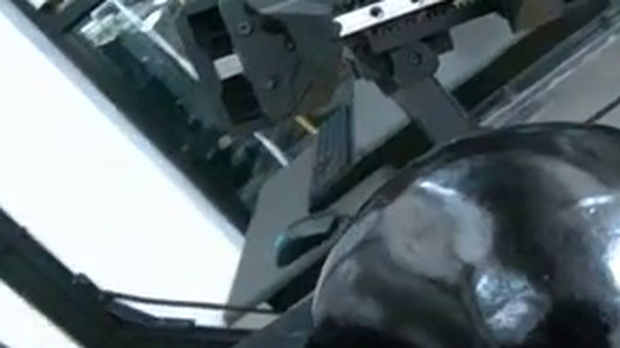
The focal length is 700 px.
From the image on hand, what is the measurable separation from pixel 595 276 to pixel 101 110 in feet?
12.253

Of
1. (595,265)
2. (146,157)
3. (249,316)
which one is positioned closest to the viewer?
(595,265)

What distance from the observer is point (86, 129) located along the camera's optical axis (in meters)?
3.589

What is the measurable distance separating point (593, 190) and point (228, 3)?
0.252 m

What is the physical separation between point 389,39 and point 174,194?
11.434ft

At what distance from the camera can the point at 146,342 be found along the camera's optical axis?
0.675 meters

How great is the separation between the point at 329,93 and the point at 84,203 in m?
3.310

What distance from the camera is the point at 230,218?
3853 millimetres

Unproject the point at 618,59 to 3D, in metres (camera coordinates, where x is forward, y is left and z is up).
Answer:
(3.196, -1.502, 0.573)

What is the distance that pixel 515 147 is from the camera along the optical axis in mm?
84

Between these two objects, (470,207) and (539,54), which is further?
(539,54)

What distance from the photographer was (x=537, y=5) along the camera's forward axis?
306mm

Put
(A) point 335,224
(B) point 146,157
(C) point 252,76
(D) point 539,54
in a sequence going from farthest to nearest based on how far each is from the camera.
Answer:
(B) point 146,157, (A) point 335,224, (D) point 539,54, (C) point 252,76

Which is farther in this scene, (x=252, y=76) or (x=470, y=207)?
(x=252, y=76)

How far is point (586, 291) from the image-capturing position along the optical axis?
69mm

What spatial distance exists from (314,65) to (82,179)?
3.347 metres

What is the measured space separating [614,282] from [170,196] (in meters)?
3.713

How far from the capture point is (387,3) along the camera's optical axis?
0.992 ft

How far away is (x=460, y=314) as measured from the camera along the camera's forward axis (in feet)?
0.249

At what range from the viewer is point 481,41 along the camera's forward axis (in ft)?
3.395

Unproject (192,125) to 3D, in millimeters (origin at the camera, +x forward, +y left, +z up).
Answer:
(3871, 588, 249)

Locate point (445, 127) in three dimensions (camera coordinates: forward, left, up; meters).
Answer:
(0.636, -0.125, 0.043)

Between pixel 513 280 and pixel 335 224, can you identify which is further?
pixel 335 224
